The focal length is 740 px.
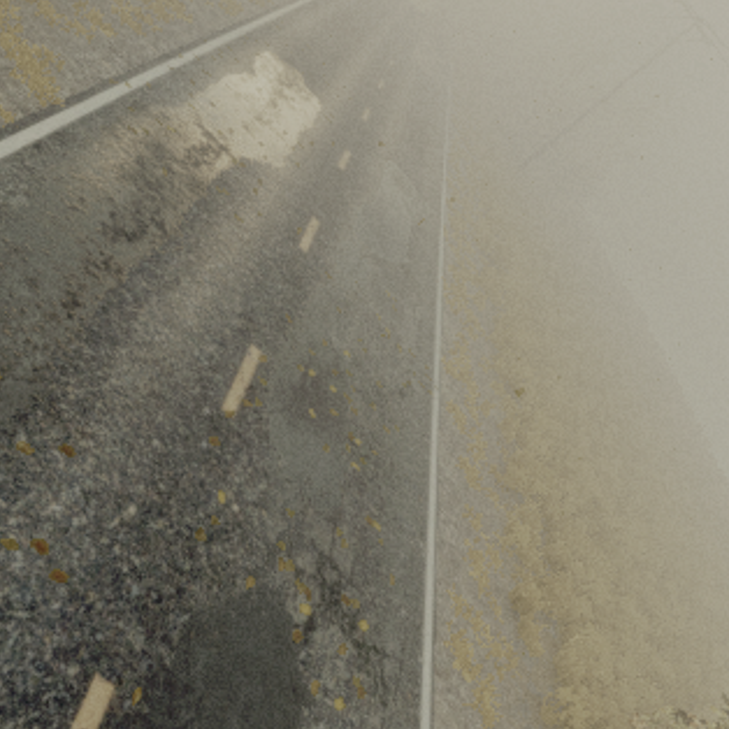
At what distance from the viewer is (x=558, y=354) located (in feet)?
78.4

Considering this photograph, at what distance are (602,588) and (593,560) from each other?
1.15 metres

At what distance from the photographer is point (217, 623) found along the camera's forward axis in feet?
21.9

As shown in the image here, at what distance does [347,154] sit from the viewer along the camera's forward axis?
18.1 m

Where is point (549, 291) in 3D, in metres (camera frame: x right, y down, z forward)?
(7.18, -2.80, 28.10)

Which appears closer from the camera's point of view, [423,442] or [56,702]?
[56,702]

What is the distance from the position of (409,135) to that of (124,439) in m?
20.2

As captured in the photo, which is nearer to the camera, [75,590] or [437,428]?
[75,590]

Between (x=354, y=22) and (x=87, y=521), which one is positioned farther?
(x=354, y=22)

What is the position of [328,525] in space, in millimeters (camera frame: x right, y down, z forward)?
(-388, 1899, 8770)

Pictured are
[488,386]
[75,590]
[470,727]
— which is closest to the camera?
[75,590]

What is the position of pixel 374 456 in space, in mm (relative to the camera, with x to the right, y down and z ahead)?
(191, 1310, 10608)

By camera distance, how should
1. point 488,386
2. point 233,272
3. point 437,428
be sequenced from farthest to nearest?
point 488,386 > point 437,428 > point 233,272

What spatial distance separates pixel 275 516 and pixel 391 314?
6861 millimetres

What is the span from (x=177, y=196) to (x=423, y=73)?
2843cm

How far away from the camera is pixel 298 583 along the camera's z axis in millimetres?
7739

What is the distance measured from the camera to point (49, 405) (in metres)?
6.76

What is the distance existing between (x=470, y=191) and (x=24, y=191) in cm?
2249

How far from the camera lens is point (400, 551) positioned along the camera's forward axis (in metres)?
9.71

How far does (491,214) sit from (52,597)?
24.5m

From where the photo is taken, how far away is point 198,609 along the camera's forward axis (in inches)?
260

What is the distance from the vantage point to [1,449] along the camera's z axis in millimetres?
6132
